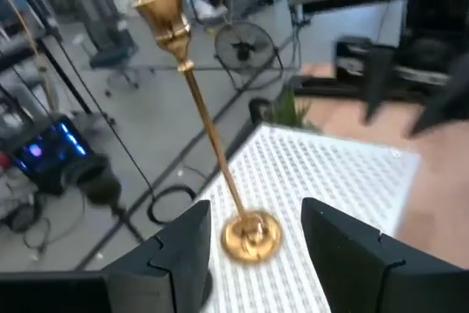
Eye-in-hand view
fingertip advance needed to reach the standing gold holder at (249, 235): 15.9 cm
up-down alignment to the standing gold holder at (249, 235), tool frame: down by 12.4 cm
